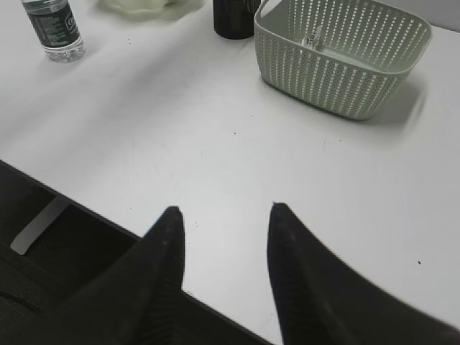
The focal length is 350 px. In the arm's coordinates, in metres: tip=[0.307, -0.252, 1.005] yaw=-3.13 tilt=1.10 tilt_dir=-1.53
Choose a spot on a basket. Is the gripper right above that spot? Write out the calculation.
Basket: pixel (328, 59)
Going straight down, the gripper lands: below the image
Gap right in the image ≈ 0.111 m
Gap up in the image ≈ 0.277 m
Image right, in the arm's axes = (cos(yaw), sin(yaw)) = (cos(-3.13), sin(-3.13)) = (-1.000, -0.012)
Image up, in the arm's axes = (-sin(yaw), cos(yaw)) = (0.012, -1.000)
Move = gap right * image right + gap up * image up = 0.111 * (-1.000, -0.012) + 0.277 * (0.012, -1.000) = (-0.108, -0.278) m
New position = tip + move = (0.307, -0.252) + (-0.108, -0.278) = (0.199, -0.530) m
Distance to move = sqrt((-0.108)^2 + (-0.278)^2) = 0.298 m
Lined up (within 0.02 m)? 0.298 >= 0.02, so no
